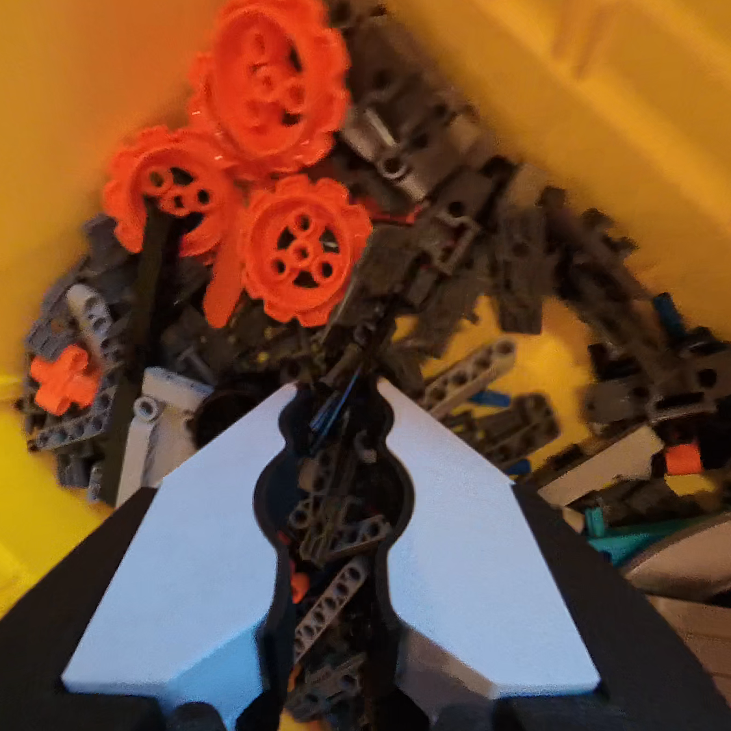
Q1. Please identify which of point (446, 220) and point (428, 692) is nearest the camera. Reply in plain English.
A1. Between point (428, 692) and point (446, 220), the nearer to the camera turns out to be point (428, 692).

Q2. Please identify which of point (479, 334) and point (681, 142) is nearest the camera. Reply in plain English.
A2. Between point (681, 142) and point (479, 334), the nearer to the camera turns out to be point (681, 142).

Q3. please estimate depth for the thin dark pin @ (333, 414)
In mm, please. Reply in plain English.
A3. The depth of the thin dark pin @ (333, 414) is 150 mm.

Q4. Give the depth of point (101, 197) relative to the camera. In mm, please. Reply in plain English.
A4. The camera is separated from point (101, 197) by 162 mm.

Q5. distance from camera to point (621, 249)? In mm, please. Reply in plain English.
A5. Point (621, 249) is at a depth of 143 mm.

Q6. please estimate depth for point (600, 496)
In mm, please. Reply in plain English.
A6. The camera sees point (600, 496) at a depth of 155 mm.

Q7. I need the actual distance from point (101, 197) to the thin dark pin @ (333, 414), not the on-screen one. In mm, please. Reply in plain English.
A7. The estimated distance from the thin dark pin @ (333, 414) to point (101, 197) is 96 mm.

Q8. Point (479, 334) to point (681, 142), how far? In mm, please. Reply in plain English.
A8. Measured point to point, point (479, 334) and point (681, 142) are 70 mm apart.

